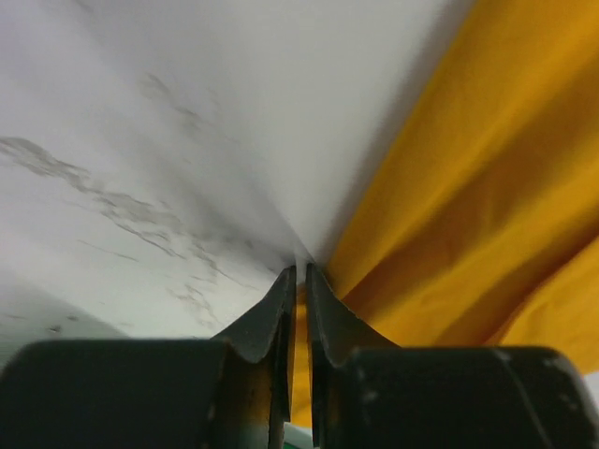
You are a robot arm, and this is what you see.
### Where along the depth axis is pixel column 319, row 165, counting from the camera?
11.4cm

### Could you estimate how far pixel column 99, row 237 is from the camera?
13.3cm

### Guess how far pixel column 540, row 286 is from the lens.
15.0cm

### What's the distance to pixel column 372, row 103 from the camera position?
10.1cm

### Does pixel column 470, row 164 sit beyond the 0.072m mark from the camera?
Yes

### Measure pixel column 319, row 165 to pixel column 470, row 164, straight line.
4.6cm

